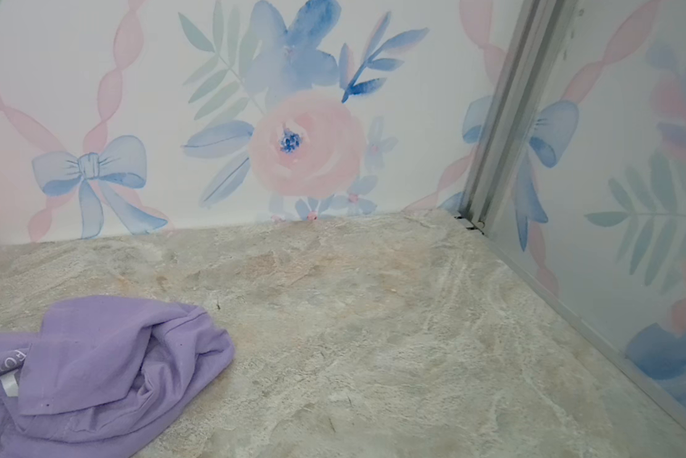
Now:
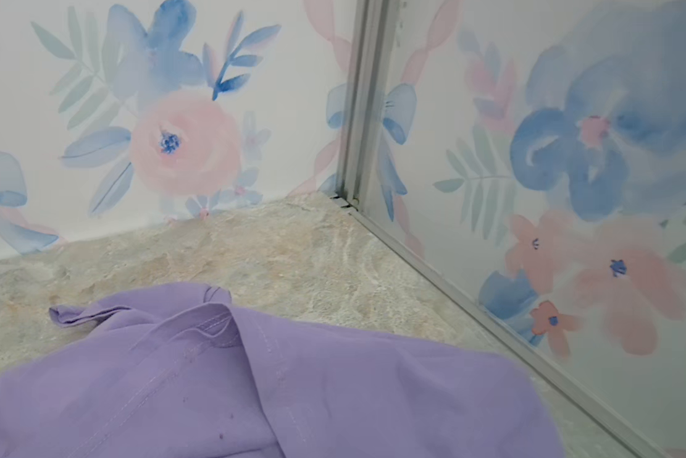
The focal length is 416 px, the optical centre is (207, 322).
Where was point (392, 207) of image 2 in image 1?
[525, 236]
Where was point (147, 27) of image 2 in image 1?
[288, 24]
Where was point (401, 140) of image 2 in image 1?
[549, 163]
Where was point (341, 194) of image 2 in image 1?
[466, 214]
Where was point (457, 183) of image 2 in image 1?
[618, 217]
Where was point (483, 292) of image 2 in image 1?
[632, 345]
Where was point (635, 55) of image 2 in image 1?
out of view
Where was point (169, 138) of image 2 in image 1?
[290, 137]
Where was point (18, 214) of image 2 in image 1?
[135, 196]
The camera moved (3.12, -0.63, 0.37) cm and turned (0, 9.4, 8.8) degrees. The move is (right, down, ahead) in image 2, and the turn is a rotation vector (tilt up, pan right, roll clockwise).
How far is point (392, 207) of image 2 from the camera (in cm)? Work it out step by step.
In image 1: (525, 236)
Lens distortion: small, but non-square pixels can throw off triangulation
Estimated depth ~ 55.6 cm
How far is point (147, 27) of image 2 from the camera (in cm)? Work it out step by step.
In image 1: (288, 24)
Lens distortion: small, but non-square pixels can throw off triangulation
Estimated depth ~ 44.8 cm
